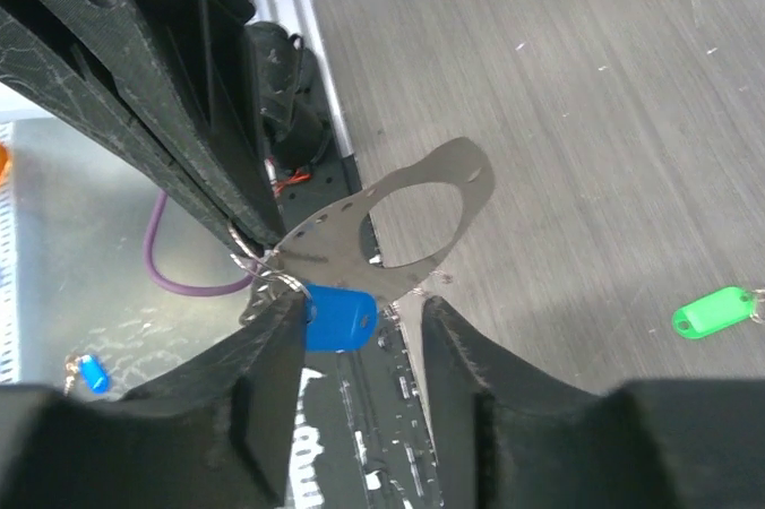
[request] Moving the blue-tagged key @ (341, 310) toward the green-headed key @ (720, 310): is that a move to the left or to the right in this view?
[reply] right
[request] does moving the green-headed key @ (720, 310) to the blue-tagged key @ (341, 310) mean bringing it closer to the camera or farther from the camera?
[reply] closer
